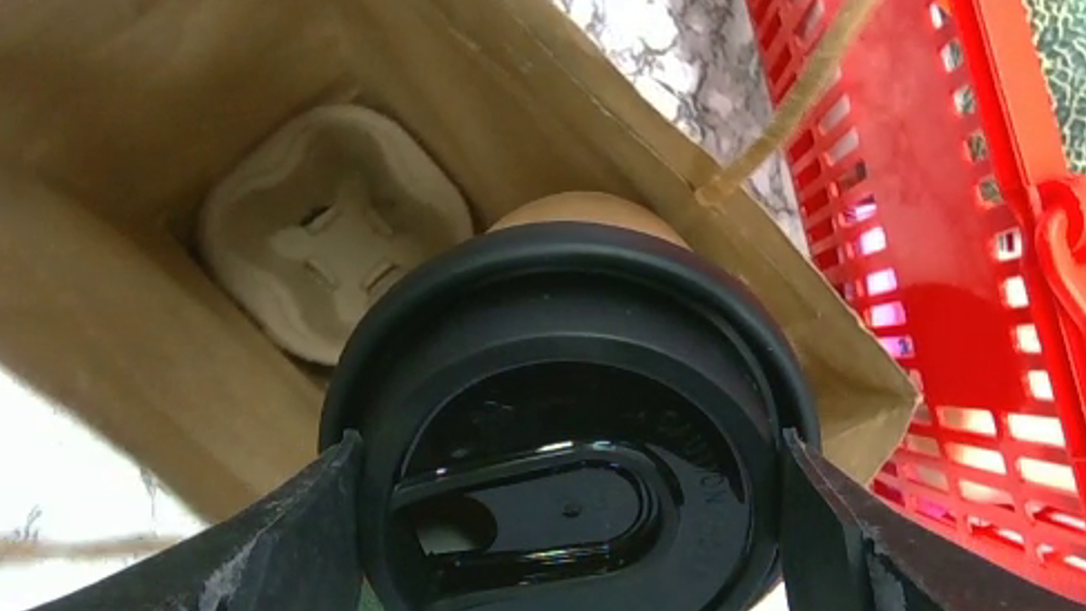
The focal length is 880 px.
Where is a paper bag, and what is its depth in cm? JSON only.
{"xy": [97, 56], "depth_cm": 24.9}
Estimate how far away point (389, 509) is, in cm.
13.7
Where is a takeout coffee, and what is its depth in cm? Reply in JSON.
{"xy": [560, 469], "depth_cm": 13.9}
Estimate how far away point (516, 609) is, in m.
0.149
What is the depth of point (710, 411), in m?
0.134
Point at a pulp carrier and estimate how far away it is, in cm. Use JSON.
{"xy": [315, 244], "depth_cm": 41.3}
